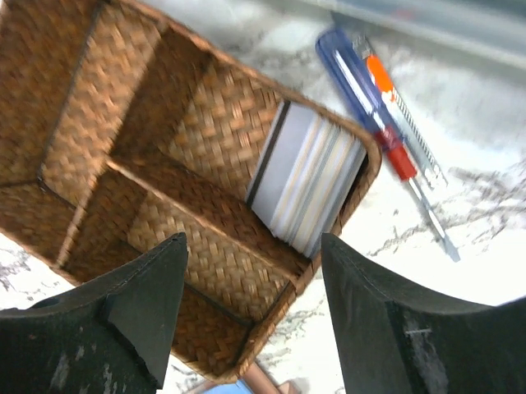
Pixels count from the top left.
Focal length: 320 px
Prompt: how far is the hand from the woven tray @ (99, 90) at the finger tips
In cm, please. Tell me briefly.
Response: approx 23.1 cm

